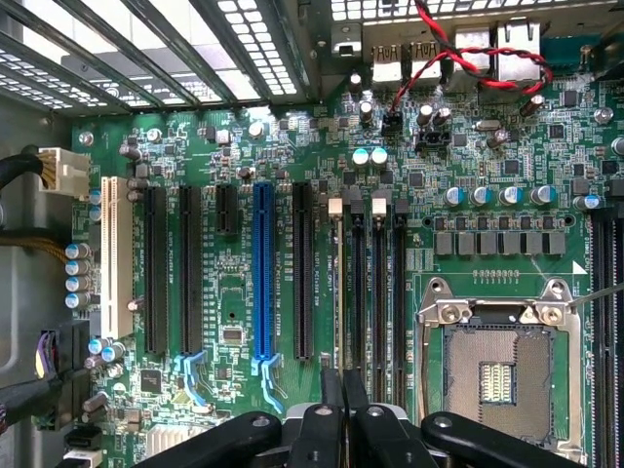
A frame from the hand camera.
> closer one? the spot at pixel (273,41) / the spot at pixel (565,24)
spot at pixel (273,41)
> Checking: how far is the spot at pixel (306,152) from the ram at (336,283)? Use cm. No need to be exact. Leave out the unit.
7
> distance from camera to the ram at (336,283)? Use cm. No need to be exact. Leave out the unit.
20
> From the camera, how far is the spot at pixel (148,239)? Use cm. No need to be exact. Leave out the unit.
21
